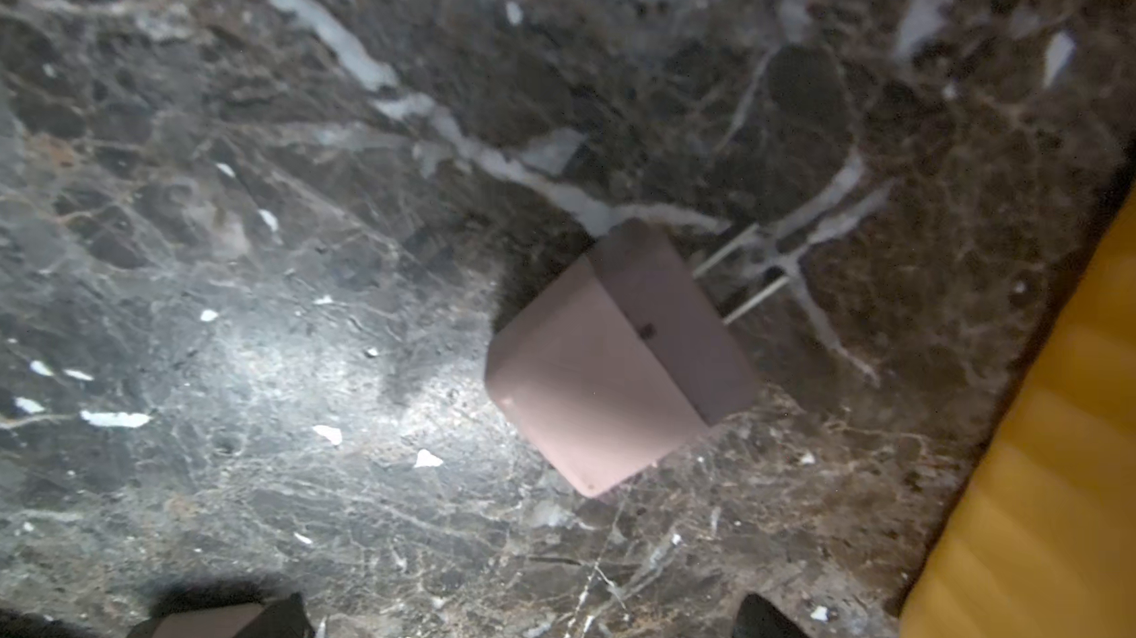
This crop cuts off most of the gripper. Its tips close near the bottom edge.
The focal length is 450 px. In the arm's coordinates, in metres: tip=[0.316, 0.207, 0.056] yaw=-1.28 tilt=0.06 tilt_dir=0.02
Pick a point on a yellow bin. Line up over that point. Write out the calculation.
Yellow bin: pixel (1030, 635)
Going straight down, the gripper lands at: (511, 479)
Gap right in the picture ~ 0.129 m
Gap up in the picture ~ -0.019 m
Picture right, in the arm's axes = (cos(yaw), sin(yaw)) = (cos(-1.28), sin(-1.28)) = (0.287, -0.958)
Picture up, in the arm's axes = (-sin(yaw), cos(yaw)) = (0.958, 0.287)
Move = gap right * picture right + gap up * picture up = 0.129 * (0.287, -0.958) + (-0.019) * (0.958, 0.287) = (0.019, -0.129) m
Goal = tip + move = (0.316, 0.207) + (0.019, -0.129) = (0.335, 0.078) m
Length of the move = sqrt(0.019**2 + (-0.129)**2) = 0.130 m
Lined up before moving (within 0.02 m)? 0.130 >= 0.02, so no
